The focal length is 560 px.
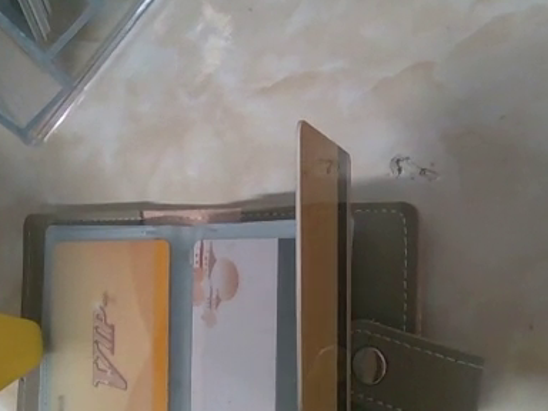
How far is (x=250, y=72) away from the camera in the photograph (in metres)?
0.193

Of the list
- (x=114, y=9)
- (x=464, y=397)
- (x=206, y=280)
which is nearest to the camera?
(x=464, y=397)

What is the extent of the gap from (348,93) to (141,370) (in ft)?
0.368

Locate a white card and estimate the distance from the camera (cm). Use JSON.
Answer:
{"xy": [236, 328], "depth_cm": 17.0}

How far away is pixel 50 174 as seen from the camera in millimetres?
234

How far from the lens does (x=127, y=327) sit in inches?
7.49

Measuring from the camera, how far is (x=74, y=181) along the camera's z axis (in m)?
0.227

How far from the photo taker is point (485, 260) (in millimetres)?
149

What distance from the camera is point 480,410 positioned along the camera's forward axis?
145 mm

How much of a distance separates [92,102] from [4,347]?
98 millimetres

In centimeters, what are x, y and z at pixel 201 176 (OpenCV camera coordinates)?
(-2.5, -1.0, 19.8)

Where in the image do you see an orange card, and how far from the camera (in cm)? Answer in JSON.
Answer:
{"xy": [107, 357], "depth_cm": 19.3}

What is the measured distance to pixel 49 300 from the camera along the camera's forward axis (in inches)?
8.36

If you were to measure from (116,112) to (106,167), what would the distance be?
0.85 inches

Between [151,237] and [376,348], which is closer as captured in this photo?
[376,348]

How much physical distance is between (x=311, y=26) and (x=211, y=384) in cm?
11.8

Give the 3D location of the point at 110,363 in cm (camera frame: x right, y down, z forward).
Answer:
(-5.6, 5.5, 19.2)

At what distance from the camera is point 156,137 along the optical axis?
0.210m

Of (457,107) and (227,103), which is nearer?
(457,107)
